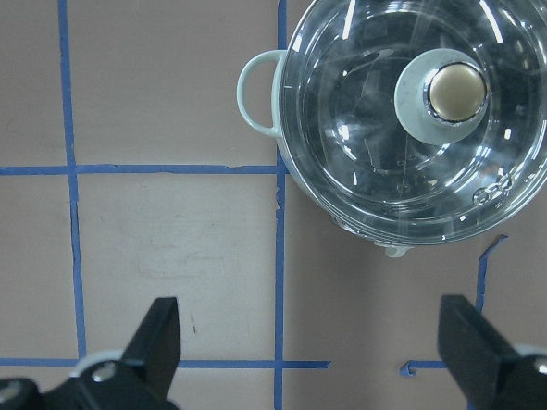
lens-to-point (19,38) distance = 47.3 cm
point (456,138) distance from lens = 31.1 cm
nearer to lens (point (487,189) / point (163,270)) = point (487,189)
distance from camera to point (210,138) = 48.7 cm
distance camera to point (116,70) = 47.8 cm
